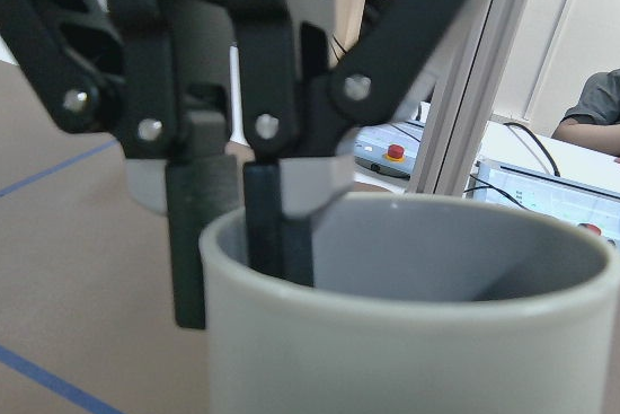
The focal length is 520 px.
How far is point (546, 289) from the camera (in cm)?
13.5
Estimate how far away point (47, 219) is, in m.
0.512
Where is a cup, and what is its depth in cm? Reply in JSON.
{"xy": [446, 337], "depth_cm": 8.1}
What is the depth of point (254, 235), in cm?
11.1
